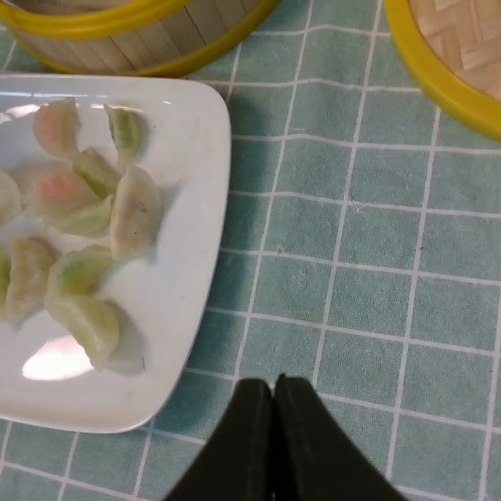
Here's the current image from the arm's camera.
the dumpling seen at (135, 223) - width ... 3.2 cm
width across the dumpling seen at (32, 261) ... 2.5 cm
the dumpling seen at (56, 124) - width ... 3.2 cm
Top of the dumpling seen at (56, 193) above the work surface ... 3.6 cm
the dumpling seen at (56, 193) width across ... 4.5 cm
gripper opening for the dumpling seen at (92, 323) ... 2.9 cm
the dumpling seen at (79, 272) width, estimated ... 2.9 cm
